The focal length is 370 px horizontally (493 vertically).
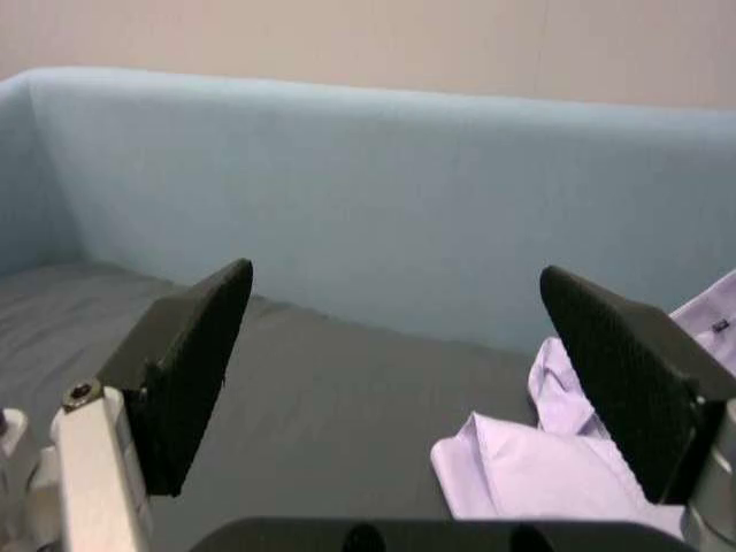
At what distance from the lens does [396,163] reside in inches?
29.08

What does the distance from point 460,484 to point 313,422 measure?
21.1cm

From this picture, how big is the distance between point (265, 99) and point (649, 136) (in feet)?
2.298

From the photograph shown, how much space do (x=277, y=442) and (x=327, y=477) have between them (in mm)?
83

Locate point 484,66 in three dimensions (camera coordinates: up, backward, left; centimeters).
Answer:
(31.2, -72.5, -23.4)

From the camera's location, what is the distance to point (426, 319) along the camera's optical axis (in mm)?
806

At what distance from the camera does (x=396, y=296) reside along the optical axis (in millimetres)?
810

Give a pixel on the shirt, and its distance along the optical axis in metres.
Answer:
(552,460), 0.404 metres

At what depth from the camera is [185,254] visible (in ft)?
2.981

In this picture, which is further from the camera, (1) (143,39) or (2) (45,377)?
(1) (143,39)

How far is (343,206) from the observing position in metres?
0.784

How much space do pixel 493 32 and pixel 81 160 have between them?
3.191 ft

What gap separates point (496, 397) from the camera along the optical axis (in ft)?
1.916

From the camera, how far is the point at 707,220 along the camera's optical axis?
2.064 ft

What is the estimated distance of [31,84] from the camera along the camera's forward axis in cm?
87.0

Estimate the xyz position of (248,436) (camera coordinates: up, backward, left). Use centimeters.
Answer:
(-15.7, -49.2, 15.4)

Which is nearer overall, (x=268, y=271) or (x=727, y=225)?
(x=727, y=225)
